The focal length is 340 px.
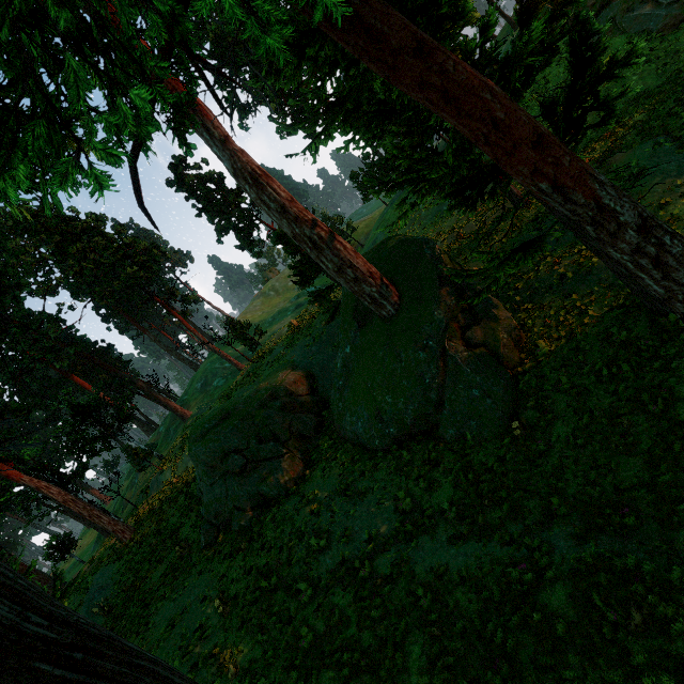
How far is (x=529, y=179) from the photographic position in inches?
175

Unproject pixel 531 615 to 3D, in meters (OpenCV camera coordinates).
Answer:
(3.80, 5.47, 6.85)

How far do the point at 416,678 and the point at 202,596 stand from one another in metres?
9.78

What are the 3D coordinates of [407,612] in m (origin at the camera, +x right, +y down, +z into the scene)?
(1.64, 6.78, 8.55)

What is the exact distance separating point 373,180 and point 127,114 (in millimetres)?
7952

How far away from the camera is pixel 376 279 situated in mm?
14977

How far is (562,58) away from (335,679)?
38.7 metres

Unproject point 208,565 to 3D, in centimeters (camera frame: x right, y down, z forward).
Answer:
(-578, 973, 1486)

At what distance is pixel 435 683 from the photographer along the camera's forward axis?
23.5 ft

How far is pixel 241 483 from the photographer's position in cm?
1550

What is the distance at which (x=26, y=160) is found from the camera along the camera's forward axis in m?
2.03

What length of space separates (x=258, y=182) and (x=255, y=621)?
16.3 meters

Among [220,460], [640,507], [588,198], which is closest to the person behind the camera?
[588,198]

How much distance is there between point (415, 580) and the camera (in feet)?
29.9

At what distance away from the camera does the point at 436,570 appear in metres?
9.11

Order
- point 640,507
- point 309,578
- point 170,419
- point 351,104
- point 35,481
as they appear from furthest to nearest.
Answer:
point 170,419, point 35,481, point 351,104, point 309,578, point 640,507

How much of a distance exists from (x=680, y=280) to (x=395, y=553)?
31.2ft

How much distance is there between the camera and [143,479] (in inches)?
1464

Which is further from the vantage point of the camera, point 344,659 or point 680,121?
point 680,121

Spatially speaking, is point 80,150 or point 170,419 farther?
point 170,419

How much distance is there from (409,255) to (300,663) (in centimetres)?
1480

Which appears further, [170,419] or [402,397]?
[170,419]

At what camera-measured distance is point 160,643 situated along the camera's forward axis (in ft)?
41.2
